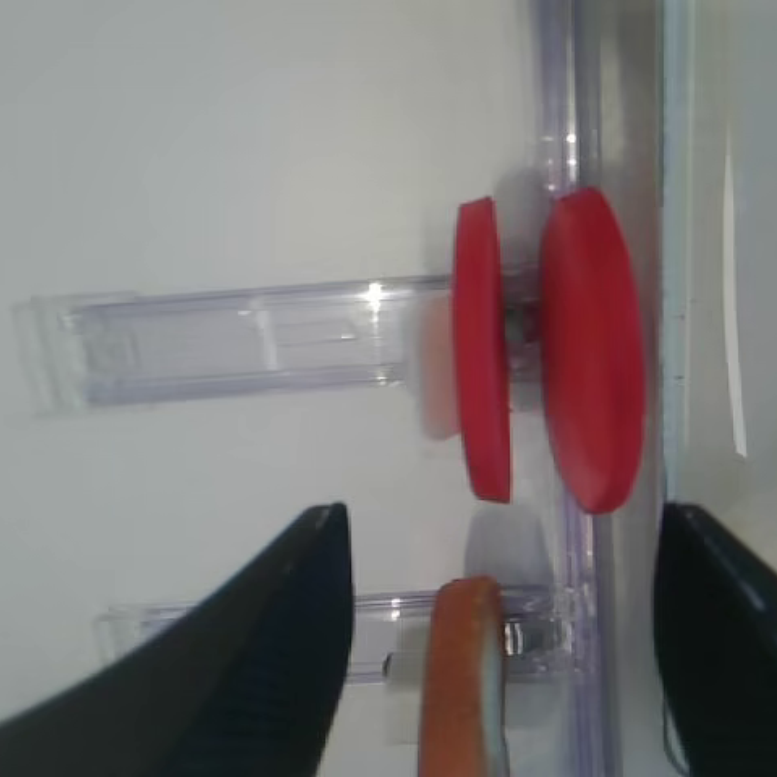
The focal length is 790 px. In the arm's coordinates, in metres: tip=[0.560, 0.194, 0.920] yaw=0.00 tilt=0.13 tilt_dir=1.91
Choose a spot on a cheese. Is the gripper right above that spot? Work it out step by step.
Cheese: pixel (462, 682)
Where the gripper would land: (512, 409)
Error right in the image ≈ -0.013 m
Error up in the image ≈ -0.076 m
Image right, in the arm's axes = (cos(yaw), sin(yaw)) = (cos(0.00), sin(0.00)) = (1.000, 0.000)
Image up, in the arm's axes = (-sin(yaw), cos(yaw)) = (0.000, 1.000)
Move = error right · image right + error up · image up = -0.013 · (1.000, 0.000) + (-0.076) · (0.000, 1.000) = (-0.013, -0.076) m
Target = tip + move = (0.560, 0.194) + (-0.013, -0.076) = (0.547, 0.118) m
Length of the move = √((-0.013)² + (-0.076)²) = 0.077 m
Lined up (within 0.02 m)? 0.077 ≥ 0.02, so no
